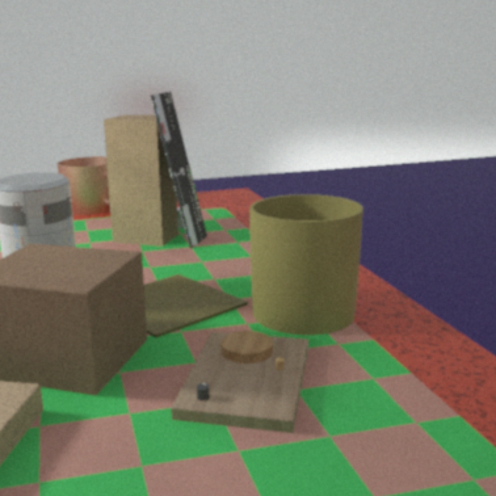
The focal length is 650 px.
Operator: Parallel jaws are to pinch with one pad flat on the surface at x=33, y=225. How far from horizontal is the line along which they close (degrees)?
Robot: 0
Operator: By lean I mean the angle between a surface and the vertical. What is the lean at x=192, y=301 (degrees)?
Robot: 90
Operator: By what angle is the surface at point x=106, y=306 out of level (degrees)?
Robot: 90
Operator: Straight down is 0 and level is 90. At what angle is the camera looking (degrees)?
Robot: 72
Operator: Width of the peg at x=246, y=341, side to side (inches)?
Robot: 1.5
